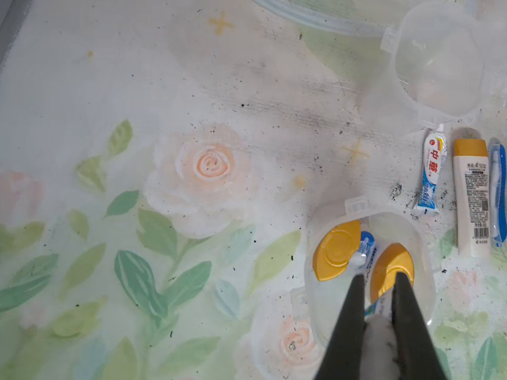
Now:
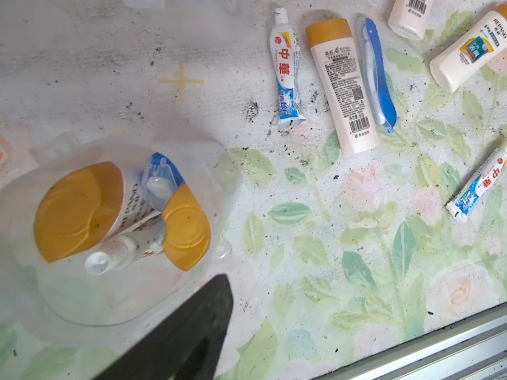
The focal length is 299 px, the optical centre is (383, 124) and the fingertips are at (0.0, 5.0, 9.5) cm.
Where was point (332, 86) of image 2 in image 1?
[466, 193]
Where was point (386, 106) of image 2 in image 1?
[501, 222]
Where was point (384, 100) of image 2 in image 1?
[501, 217]
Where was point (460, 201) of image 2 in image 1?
out of view
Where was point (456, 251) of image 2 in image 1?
out of view
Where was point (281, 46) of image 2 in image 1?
[433, 147]
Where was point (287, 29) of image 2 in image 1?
[442, 136]
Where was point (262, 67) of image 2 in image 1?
[412, 158]
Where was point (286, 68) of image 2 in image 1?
[434, 166]
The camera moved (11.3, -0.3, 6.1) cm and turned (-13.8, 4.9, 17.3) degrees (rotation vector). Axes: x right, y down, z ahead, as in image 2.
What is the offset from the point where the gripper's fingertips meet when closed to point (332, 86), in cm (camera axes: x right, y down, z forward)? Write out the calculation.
Same point in image 1: (466, 193)
Lens distortion: small
With the camera's turn undone = (466, 193) rotated by (13.8, -4.9, -17.3) degrees = (444, 97)
Disparity in x = 444 - 332 = 112 px
Pixels from centre = 444 - 383 = 61 px
Depth = (focal length × move right - pixels from centre × move ahead) / disparity = (299 × 11.3 - 61 × 6.1) / 112 = (3378.7 - 372.1) / 112 = 3006.6 / 112 = 26.8 cm
Right of the camera ≈ -4.6 cm
Down from the camera ≈ -3.1 cm
Offset = (right, down, depth) - fingertips = (-4.6, -3.1, 26.8) - (0.0, 5.0, 9.5) = (-4.6, -8.1, 17.3) cm
Would the fingertips close on that exact spot? no
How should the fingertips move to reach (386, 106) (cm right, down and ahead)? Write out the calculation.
Same point in image 1: (501, 222)
Lens distortion: small
With the camera's turn undone = (501, 222) rotated by (13.8, -4.9, -17.3) degrees = (481, 113)
Disparity in x = 481 - 386 = 95 px
Pixels from centre = 481 - 383 = 98 px
Depth = (focal length × move right - pixels from centre × move ahead) / disparity = (299 × 11.3 - 98 × 6.1) / 95 = (3378.7 - 597.8) / 95 = 2780.9 / 95 = 29.3 cm
Right of the camera ≈ 0.3 cm
Down from the camera ≈ -1.6 cm
Offset = (right, down, depth) - fingertips = (0.3, -1.6, 29.3) - (0.0, 5.0, 9.5) = (0.3, -6.6, 19.8) cm
Would the fingertips close on that exact spot? no
